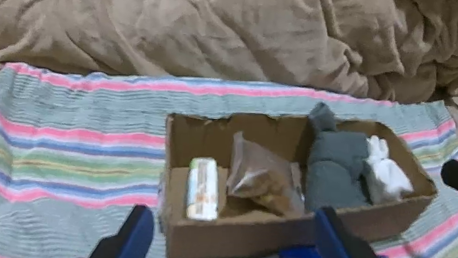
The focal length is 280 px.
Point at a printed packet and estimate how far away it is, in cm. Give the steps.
Position in the image: (203, 188)
Edges: (186, 189), (219, 189)
Apparent size = 219 - 186 = 33 px
Physical size: about 2.6 cm
Depth = focal length * physical size / apparent size = 280 * 2.6 / 33 = 22.1 cm
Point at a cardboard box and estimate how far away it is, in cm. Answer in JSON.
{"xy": [280, 234], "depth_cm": 20.0}
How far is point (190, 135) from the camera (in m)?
0.278
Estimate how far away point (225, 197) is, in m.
0.269
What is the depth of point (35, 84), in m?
0.301
